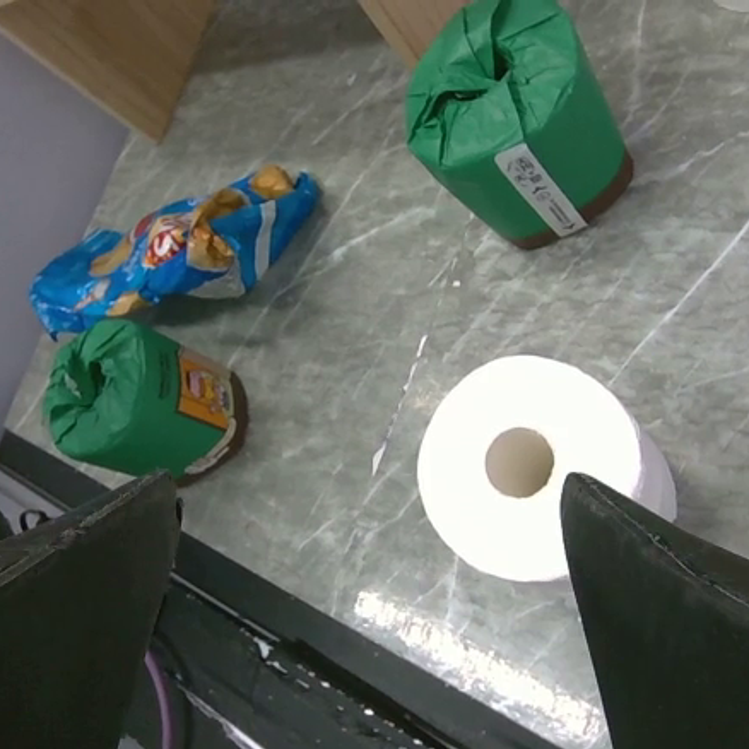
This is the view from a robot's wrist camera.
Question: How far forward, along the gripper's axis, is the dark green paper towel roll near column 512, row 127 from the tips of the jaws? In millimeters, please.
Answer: The dark green paper towel roll near column 512, row 127: 269mm.

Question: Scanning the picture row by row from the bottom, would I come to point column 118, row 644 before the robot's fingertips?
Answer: Yes.

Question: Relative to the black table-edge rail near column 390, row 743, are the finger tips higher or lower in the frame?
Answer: In the frame, the finger tips appear higher than the black table-edge rail near column 390, row 743.

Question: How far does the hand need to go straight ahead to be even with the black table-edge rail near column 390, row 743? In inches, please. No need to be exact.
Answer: That'd be 1in.

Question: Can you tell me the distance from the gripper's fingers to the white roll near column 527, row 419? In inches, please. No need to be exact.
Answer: Estimated at 8in.

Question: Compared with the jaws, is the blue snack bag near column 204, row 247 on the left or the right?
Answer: The blue snack bag near column 204, row 247? left.

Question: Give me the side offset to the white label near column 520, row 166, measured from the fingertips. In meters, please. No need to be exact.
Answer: About 0.08m right, I think.

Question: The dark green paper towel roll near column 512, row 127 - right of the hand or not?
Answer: yes

